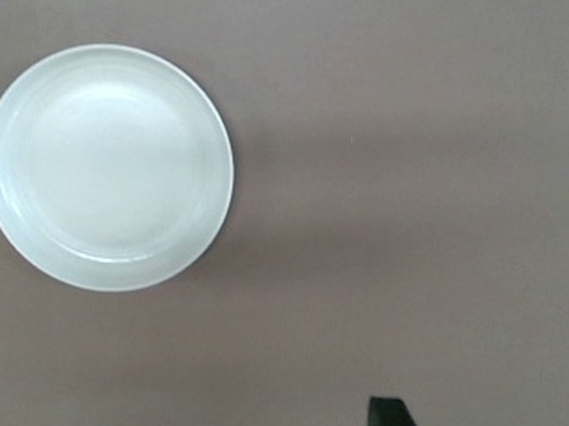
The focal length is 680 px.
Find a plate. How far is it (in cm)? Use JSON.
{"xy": [104, 146], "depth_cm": 55.1}
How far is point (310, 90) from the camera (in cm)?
54.2
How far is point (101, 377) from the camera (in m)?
0.599
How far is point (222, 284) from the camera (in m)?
0.578
